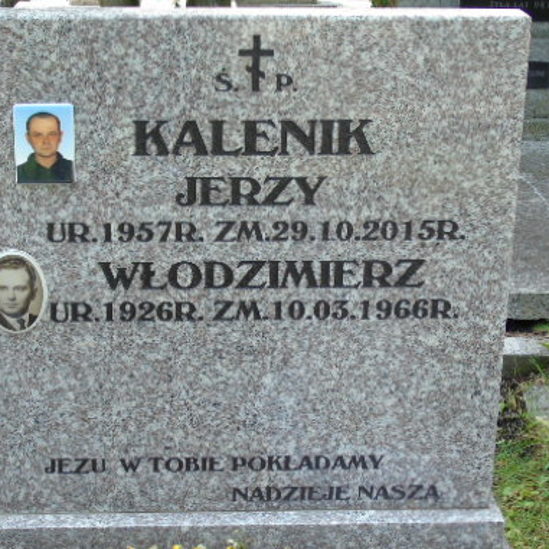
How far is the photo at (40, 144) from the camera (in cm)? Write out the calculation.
Opposite edges: (43, 104), (43, 183)
Actual size ~ 10.9 cm
Apparent size = 183 - 104 = 79 px
Focal length ~ 1440 px
Depth = focal length * actual size / apparent size = 1440 * 10.9 / 79 = 198.7 cm
